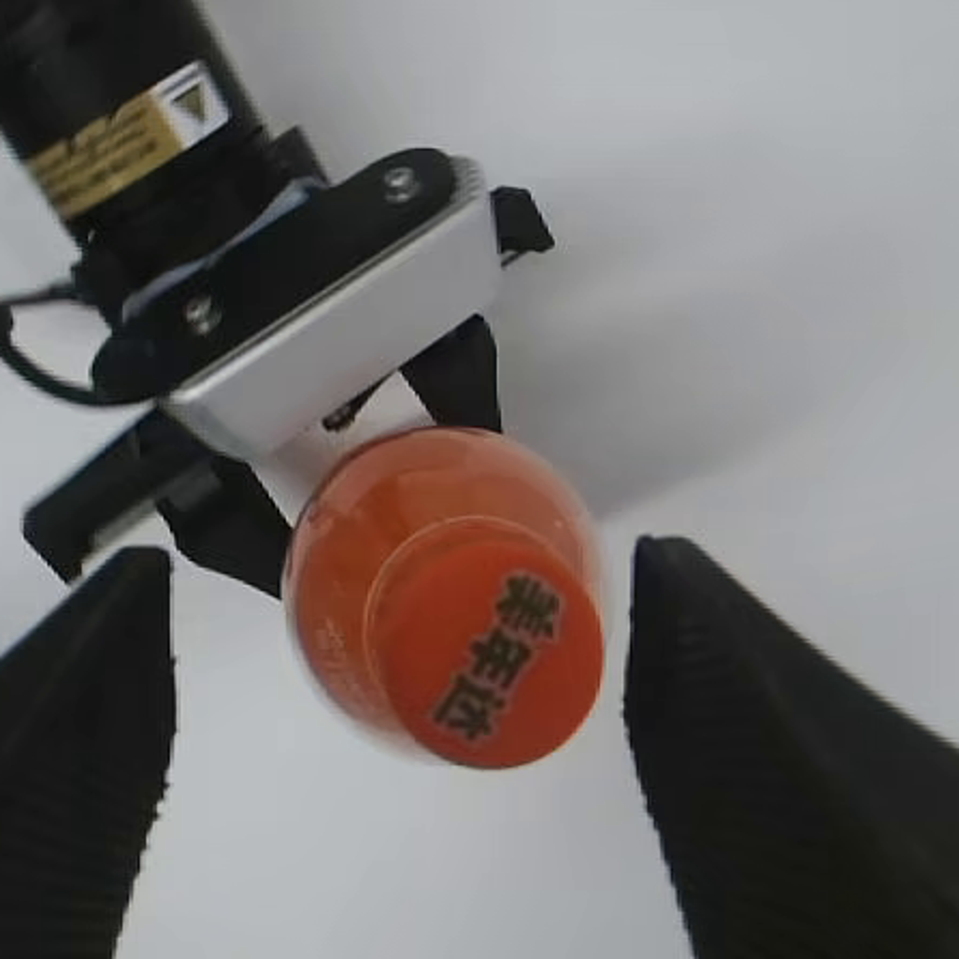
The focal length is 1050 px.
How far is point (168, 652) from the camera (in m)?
0.114
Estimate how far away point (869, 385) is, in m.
0.383
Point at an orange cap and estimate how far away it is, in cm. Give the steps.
Position in the image: (489, 648)
Edges: (445, 524), (532, 762)
Size in the image = √((532 - 445)² + (762 - 524)²) = 253 px
Actual size ≈ 3.2 cm
Distance from the camera = focal length · actual size / size in the image = 1050 · 3.2 / 253 = 13.3 cm
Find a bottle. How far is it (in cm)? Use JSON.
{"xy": [441, 598], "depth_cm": 13.3}
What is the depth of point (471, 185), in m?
0.205
